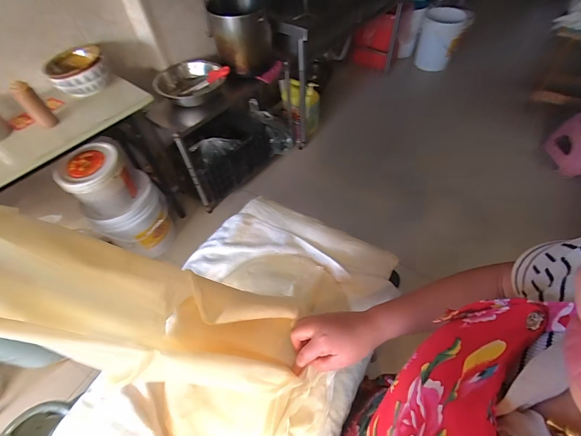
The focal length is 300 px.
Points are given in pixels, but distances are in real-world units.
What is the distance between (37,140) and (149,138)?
46.6 cm

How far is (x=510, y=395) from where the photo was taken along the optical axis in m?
0.189

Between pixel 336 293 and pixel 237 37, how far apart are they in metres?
1.358

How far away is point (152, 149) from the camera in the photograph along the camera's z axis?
1588 mm

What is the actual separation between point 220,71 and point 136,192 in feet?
2.260

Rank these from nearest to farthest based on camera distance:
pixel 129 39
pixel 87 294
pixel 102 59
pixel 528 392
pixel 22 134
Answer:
pixel 528 392
pixel 87 294
pixel 22 134
pixel 102 59
pixel 129 39

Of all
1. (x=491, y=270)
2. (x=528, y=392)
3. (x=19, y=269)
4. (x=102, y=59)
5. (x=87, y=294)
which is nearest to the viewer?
(x=528, y=392)

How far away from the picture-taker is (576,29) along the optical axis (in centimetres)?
179.9

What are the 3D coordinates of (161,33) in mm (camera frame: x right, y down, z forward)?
(-655, -936, 1507)

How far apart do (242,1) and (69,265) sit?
1.555 meters

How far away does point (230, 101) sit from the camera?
5.836 feet

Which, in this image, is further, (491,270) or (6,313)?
(491,270)

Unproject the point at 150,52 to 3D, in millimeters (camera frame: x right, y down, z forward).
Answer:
(-717, -846, 1522)

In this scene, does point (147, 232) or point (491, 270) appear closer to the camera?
point (491, 270)

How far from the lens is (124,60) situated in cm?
138.2

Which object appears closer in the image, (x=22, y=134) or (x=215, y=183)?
(x=22, y=134)

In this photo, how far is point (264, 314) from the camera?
42.9 centimetres

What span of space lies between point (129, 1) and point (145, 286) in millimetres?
1521

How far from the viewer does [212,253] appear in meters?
0.597

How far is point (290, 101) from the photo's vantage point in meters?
2.061

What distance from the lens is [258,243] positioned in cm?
60.7

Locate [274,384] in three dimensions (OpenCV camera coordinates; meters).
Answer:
(-0.022, 0.226, 0.403)

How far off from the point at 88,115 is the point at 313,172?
4.252 ft
